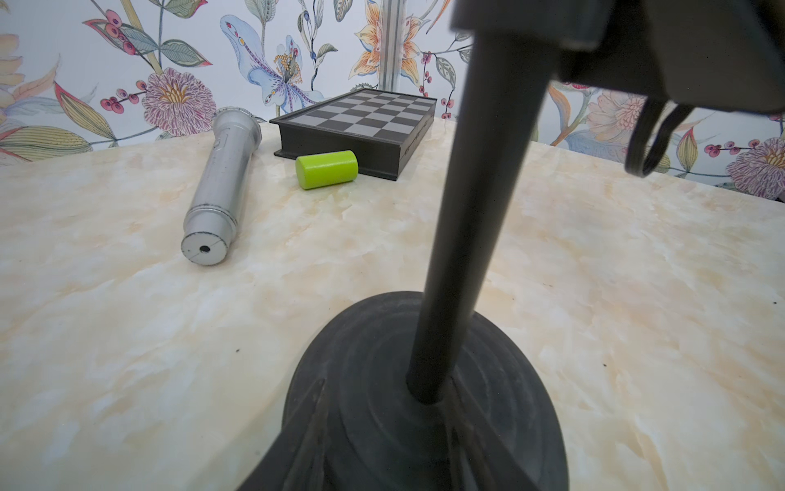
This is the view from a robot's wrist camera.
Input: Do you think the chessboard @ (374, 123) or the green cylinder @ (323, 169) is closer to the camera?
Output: The green cylinder.
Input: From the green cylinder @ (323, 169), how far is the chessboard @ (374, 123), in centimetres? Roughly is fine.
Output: About 13 centimetres.
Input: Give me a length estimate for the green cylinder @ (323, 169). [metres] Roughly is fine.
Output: About 0.06 metres.
